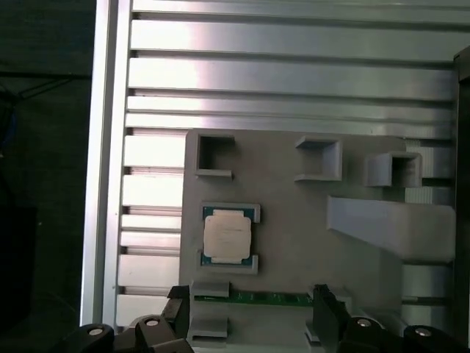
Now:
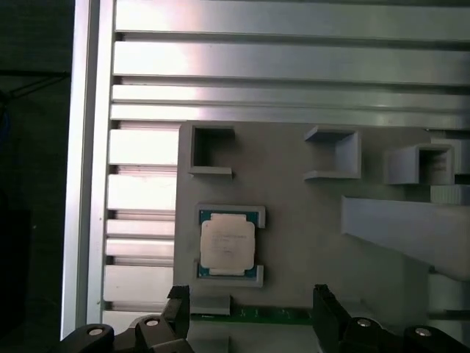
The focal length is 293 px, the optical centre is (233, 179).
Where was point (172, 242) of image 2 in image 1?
[178, 234]
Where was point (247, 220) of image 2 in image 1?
[245, 215]
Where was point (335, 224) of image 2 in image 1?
[321, 220]
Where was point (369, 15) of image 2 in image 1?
[354, 37]
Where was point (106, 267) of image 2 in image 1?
[120, 256]
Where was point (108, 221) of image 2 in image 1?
[122, 216]
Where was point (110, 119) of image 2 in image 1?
[125, 126]
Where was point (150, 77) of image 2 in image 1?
[161, 90]
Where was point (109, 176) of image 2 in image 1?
[124, 176]
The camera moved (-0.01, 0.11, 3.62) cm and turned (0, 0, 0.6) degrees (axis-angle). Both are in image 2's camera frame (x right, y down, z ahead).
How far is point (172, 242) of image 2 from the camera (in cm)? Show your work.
Same point in image 1: (178, 234)
Lens distortion: small
Corrected for the turn = (178, 234) rotated by (0, 0, -0.6) degrees = (179, 235)
Disparity in x = 179 − 172 = 7 px, too small to triangulate
Depth by eye ≈ 25.5 cm
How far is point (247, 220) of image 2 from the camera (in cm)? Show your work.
Same point in image 1: (245, 215)
Lens distortion: small
Corrected for the turn = (245, 215) rotated by (0, 0, -0.6) degrees = (245, 215)
Disparity in y = 215 − 220 = -5 px, too small to triangulate
Depth by eye ≈ 23.6 cm
